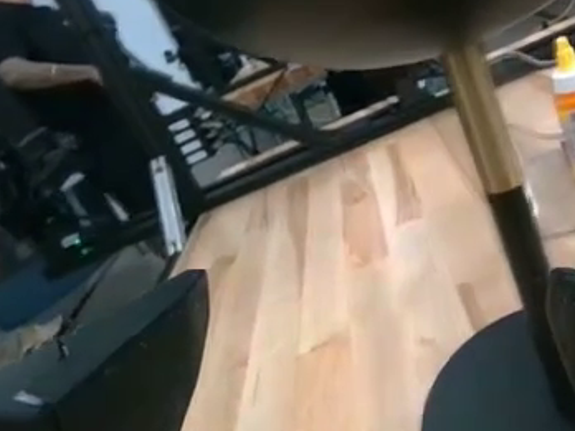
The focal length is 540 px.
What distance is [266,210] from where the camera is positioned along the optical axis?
0.731 meters

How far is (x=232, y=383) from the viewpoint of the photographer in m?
0.428

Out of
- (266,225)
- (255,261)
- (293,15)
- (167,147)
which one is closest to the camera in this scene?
(293,15)

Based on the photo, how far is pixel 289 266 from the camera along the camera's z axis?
55.2cm

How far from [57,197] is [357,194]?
0.512 meters

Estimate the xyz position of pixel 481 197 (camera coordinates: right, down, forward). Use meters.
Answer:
(0.182, -0.017, 0.490)

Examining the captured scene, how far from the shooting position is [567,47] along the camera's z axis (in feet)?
1.247

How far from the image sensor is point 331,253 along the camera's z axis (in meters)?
0.536

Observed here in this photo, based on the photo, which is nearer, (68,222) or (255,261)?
(255,261)

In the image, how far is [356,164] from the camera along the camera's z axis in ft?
2.387

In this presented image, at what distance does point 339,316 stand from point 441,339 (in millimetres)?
100

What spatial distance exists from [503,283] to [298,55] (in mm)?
289

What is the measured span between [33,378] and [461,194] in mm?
493

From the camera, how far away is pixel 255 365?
43.2 centimetres

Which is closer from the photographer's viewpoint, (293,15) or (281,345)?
(293,15)

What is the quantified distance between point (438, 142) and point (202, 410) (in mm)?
422

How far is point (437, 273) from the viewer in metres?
0.424

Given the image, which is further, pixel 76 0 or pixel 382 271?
pixel 76 0

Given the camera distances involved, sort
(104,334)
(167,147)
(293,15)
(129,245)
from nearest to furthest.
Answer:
(104,334) → (293,15) → (167,147) → (129,245)

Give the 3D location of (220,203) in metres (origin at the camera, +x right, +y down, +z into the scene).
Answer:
(-0.100, -0.018, 0.841)

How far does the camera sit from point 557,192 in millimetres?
438

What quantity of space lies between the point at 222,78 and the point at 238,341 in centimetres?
162.9

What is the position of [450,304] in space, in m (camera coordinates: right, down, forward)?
(0.118, 0.065, 0.382)
